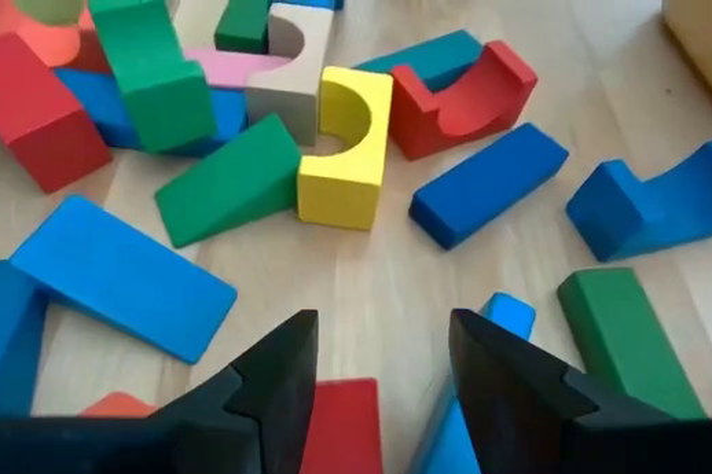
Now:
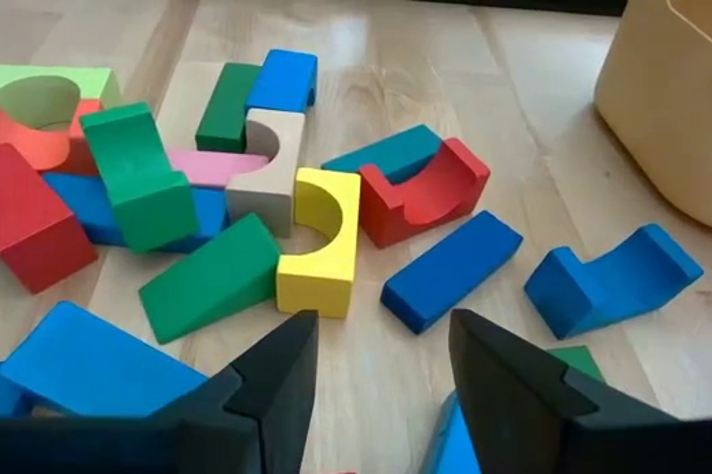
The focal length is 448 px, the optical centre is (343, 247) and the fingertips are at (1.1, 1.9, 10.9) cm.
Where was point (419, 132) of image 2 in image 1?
[459, 37]
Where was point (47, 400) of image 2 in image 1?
[63, 295]
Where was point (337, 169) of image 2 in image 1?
[367, 70]
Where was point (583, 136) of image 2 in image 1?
[645, 50]
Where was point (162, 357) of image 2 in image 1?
[178, 259]
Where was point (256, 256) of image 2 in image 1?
[276, 159]
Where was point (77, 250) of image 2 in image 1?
[89, 149]
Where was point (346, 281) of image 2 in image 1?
[373, 185]
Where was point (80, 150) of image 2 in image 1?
[91, 44]
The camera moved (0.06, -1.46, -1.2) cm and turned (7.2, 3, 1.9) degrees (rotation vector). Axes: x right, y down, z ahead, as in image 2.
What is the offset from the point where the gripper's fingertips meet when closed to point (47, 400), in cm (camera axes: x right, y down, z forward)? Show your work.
Match in image 1: (63, 295)
Lens distortion: small
Without the rotation = (63, 295) rotated by (-7.2, -3, -1.9) degrees = (25, 366)
Parallax in y = 366 - 400 = -34 px
Pixels from centre = 366 - 247 = 119 px
Depth = (focal length × move down - pixels from centre × move ahead) / parallax = (448 × (-1.46) - 119 × (-1.2)) / (-34) = (-654.08 - (-142.8)) / (-34) = -511.28 / (-34) = 15.0 cm
Right of the camera = (x - centre x) × depth / focal length = (47 - 343) × 15.0 / 448 = -9.9 cm
Down from the camera = (y - centre y) × depth / focal length = (400 - 247) × 15.0 / 448 = 5.1 cm
Offset = (right, down, depth) - fingertips = (-9.9, 5.1, 15.0) - (1.1, 1.9, 10.9) = (-11.0, 3.2, 4.1) cm
Would closing now pinch that exact spot? no
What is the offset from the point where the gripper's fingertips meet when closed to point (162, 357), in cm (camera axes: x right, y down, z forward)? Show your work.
Match in image 1: (178, 259)
Lens distortion: small
Without the rotation = (178, 259) rotated by (-7.2, -3, -1.9) degrees = (150, 323)
Parallax in y = 323 - 357 = -34 px
Pixels from centre = 323 - 247 = 76 px
Depth = (focal length × move down - pixels from centre × move ahead) / parallax = (448 × (-1.46) - 76 × (-1.2)) / (-34) = (-654.08 - (-91.2)) / (-34) = -562.88 / (-34) = 16.6 cm
Right of the camera = (x - centre x) × depth / focal length = (162 - 343) × 16.6 / 448 = -6.7 cm
Down from the camera = (y - centre y) × depth / focal length = (357 - 247) × 16.6 / 448 = 4.1 cm
Offset = (right, down, depth) - fingertips = (-6.7, 4.1, 16.6) - (1.1, 1.9, 10.9) = (-7.8, 2.2, 5.7) cm
Would closing now pinch that exact spot? no
